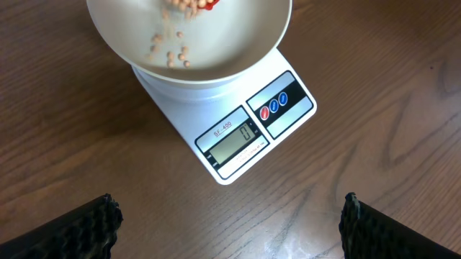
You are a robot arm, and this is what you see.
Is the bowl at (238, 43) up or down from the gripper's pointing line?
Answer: Up
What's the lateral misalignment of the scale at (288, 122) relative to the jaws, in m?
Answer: Right 0.066 m
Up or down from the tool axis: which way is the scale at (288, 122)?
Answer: Down
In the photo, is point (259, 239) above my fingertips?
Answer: No
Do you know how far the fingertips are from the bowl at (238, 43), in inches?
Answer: 8.0 in
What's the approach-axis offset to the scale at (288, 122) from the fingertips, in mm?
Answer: 180 mm
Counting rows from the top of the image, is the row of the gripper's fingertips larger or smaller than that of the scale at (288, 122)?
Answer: Larger
